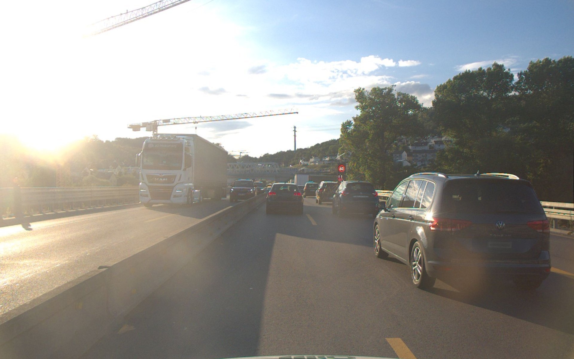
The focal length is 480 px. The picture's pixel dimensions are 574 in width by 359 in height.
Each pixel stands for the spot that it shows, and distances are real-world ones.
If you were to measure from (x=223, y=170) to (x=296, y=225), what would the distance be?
23747mm

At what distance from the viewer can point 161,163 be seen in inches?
1092

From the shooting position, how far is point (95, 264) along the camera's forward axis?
862cm

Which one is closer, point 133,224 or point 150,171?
point 133,224

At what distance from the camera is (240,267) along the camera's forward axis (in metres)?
8.37

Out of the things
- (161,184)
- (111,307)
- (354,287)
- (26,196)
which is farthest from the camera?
(161,184)

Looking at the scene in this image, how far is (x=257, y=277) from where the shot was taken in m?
7.61

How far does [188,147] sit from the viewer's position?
1065 inches

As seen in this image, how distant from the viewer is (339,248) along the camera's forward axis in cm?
1087

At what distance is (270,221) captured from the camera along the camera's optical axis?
18131 mm

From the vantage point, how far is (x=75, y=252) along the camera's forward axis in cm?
983

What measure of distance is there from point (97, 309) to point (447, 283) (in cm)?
410

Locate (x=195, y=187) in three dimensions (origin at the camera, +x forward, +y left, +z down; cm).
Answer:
(2845, 569, 63)

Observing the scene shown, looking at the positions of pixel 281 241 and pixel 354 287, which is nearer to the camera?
pixel 354 287

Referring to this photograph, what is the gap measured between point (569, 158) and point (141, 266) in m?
86.7

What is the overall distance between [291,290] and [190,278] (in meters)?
1.69

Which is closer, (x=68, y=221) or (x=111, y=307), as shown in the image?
(x=111, y=307)

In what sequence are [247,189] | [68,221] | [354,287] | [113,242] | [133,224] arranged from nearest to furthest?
[354,287] → [113,242] → [133,224] → [68,221] → [247,189]

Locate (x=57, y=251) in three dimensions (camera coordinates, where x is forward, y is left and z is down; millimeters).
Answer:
(9955, 4833, 1466)

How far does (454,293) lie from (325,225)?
10.9 m

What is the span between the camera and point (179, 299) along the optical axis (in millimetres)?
6173

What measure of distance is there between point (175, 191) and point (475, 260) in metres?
22.4

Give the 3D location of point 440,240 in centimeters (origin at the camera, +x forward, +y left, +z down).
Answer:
(618, -191, 77)
